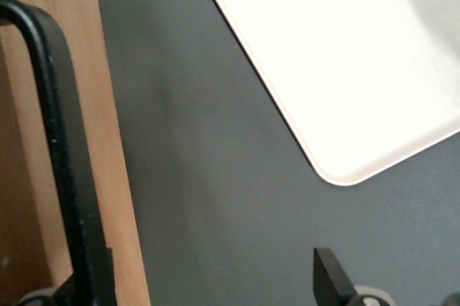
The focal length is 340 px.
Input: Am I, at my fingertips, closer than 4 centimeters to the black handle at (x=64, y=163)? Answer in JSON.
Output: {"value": false}
